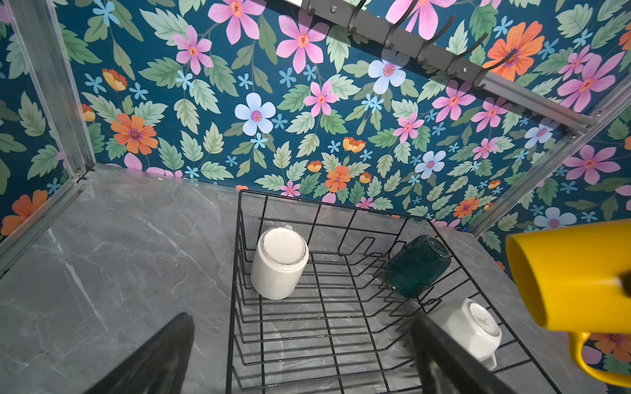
- Could you estimate how far the white mug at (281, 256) is from the gripper's fingertips in each direction? Please give signed x, y, z in centimetres, where the axes are x forward, y left, z up.
= [23.6, 3.6, -3.2]
